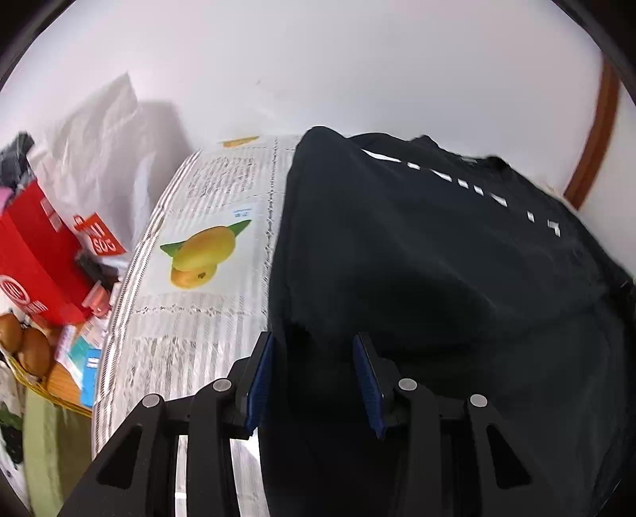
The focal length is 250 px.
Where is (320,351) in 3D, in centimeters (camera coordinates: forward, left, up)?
(12.3, -0.3, -3.9)

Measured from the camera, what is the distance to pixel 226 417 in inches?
2.44

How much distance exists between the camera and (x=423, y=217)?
0.637 feet

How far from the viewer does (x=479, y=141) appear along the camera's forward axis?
33.3 cm

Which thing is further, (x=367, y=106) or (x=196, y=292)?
(x=367, y=106)

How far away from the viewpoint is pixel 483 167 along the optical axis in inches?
11.94

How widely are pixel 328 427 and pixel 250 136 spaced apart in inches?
15.35

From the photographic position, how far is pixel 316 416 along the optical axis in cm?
10.4

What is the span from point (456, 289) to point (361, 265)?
7.0 cm

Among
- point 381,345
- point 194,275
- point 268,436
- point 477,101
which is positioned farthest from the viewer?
point 477,101

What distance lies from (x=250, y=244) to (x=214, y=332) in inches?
3.02

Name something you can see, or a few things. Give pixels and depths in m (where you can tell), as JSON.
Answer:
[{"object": "black sweatshirt", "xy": [437, 271], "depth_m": 0.156}, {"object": "white shopping bag", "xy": [99, 159]}, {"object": "white lace tablecloth", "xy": [207, 302]}, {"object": "red box", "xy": [32, 259]}]

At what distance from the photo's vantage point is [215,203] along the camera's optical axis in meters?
0.222

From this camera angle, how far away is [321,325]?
0.131 meters

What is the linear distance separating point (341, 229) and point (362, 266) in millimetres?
35

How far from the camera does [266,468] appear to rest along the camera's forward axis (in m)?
0.088

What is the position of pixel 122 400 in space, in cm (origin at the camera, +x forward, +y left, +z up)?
(11.0, 12.9, -8.4)

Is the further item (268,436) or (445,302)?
(445,302)
